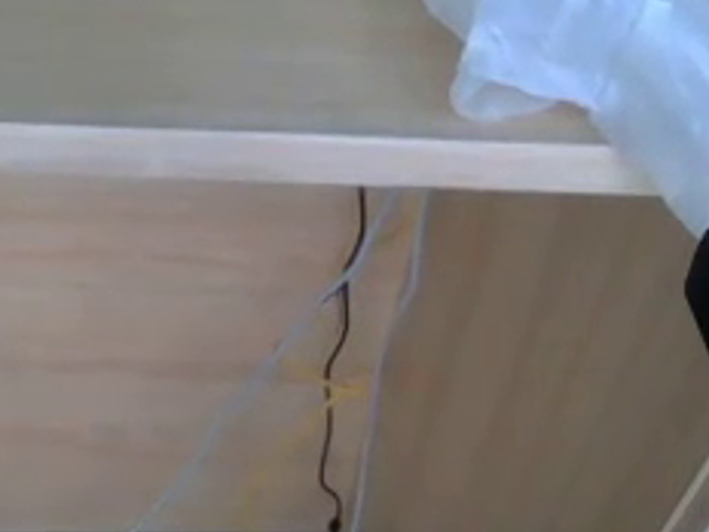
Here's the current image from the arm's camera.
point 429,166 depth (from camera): 31.6 centimeters
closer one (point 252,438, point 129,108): point 129,108
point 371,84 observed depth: 33.3 centimeters
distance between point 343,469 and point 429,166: 85.6 centimeters
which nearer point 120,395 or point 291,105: point 291,105
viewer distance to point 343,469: 113.1 centimeters
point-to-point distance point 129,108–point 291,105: 5.0 centimeters
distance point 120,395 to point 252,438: 15.8 centimeters
